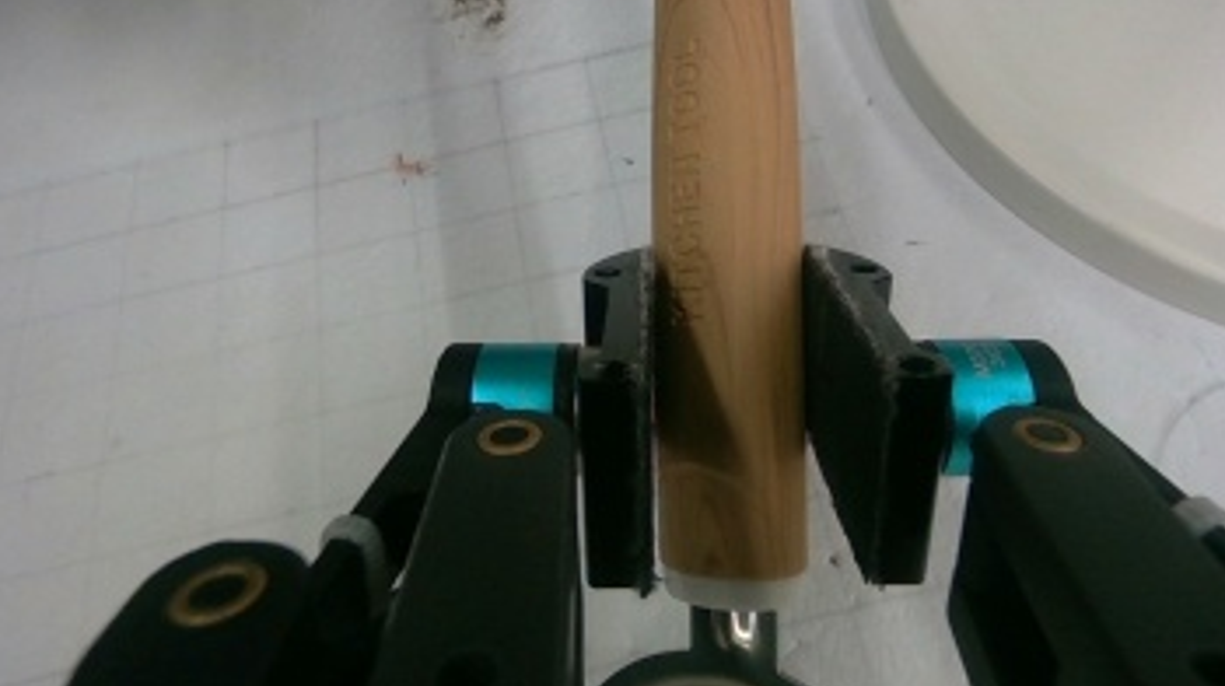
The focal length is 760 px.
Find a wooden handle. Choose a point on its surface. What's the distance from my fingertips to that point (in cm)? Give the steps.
Where the fingertips would meet: at (711, 330), depth ≈ 11.2 cm
Wooden handle: at (726, 173), depth ≈ 8.7 cm
Forward = object depth - fingertip depth = 8.7 - 11.2 = -2.5 cm
Right of the fingertips ≈ 0.0 cm
Down from the fingertips ≈ -1.9 cm
Distance = √(forward² + right² + down²) = √((-2.5)² + 0.0² + (-1.9)²) = 3.1 cm
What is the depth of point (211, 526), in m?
0.151
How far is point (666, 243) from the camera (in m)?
0.089
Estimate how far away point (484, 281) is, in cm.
17.0
